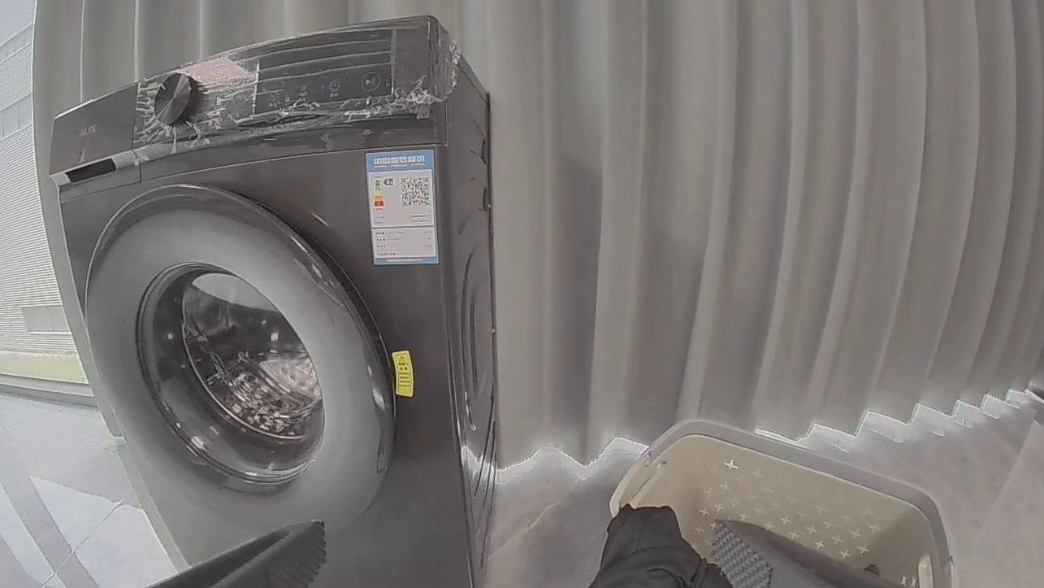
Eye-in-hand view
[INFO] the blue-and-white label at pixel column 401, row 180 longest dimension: 11.0 cm.
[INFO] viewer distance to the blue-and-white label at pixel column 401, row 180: 38.3 cm.
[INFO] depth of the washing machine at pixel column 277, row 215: 39.7 cm.
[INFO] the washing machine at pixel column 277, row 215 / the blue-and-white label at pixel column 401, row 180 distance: 14.2 cm.
